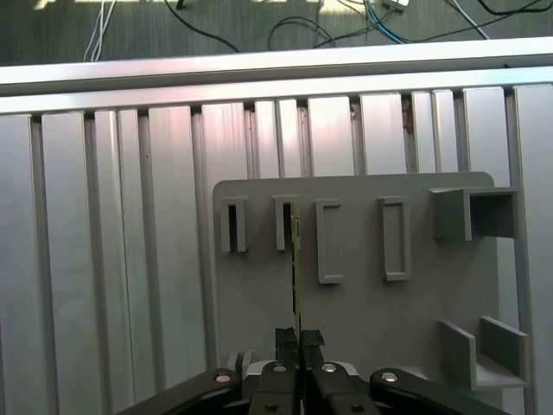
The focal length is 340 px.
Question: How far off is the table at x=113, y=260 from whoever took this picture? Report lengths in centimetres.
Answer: 25.2

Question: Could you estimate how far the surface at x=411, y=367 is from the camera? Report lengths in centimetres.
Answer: 24.7

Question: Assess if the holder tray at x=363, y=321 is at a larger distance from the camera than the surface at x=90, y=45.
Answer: no

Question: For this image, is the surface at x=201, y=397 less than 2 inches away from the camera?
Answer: no

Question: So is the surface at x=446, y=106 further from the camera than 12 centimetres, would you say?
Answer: yes

